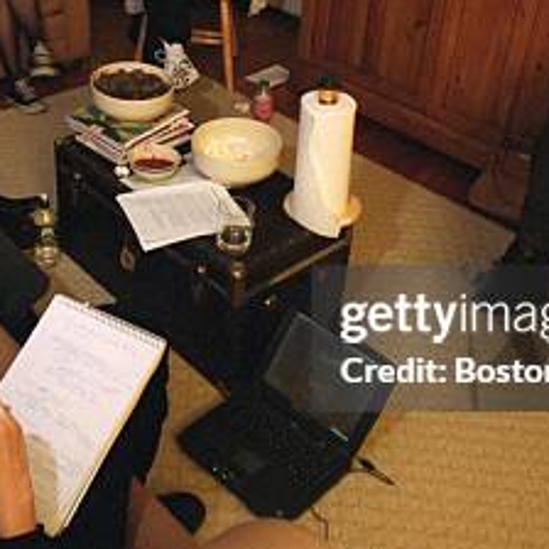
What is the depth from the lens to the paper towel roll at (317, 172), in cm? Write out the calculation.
Edge pixels: (324, 89), (323, 237)
True size across the view ≈ 33.6 cm
Size in the image = √((324 − 323)² + (237 − 89)²) = 148 px
Focal length ≈ 830 px
Depth = focal length × true size / size in the image = 830 × 33.6 / 148 = 188.4 cm
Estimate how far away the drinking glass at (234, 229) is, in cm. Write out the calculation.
Edge pixels: (249, 201), (227, 255)
True size across the view ≈ 13.3 cm
Size in the image = √((249 − 227)² + (255 − 201)²) = 58 px
Depth = focal length × true size / size in the image = 830 × 13.3 / 58 = 190.3 cm
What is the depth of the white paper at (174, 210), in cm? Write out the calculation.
Edge pixels: (129, 226), (233, 198)
True size across the view ≈ 25.9 cm
Size in the image = √((233 − 129)² + (226 − 198)²) = 108 px
Depth = focal length × true size / size in the image = 830 × 25.9 / 108 = 199.0 cm
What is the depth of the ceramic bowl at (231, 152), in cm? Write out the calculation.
Edge pixels: (191, 152), (282, 152)
True size across the view ≈ 23.1 cm
Size in the image = 282 − 191 = 91 px
Depth = focal length × true size / size in the image = 830 × 23.1 / 91 = 210.7 cm
